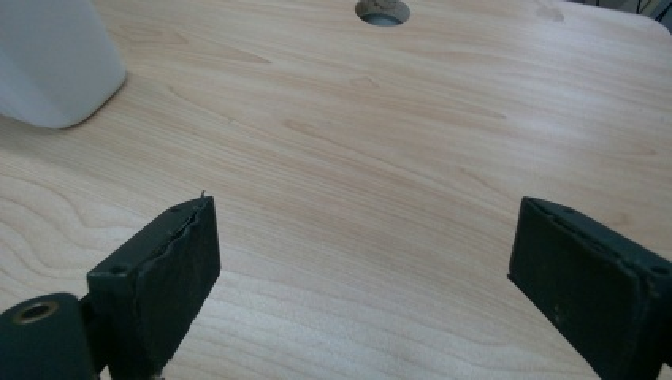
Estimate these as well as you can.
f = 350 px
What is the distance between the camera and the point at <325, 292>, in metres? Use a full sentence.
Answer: From where the picture was taken, the point at <325, 292> is about 0.170 m away.
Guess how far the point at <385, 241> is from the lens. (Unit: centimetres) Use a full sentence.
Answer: Along the camera's viewing axis, the point at <385, 241> is 18.6 cm out.
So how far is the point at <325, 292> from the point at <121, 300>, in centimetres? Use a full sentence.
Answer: Going straight from the point at <325, 292> to the point at <121, 300> covers 12.1 cm.
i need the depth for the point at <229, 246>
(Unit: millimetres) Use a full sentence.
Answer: The point at <229, 246> sits 181 mm from the camera.
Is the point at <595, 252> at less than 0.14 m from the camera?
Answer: yes
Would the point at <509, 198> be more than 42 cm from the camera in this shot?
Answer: no
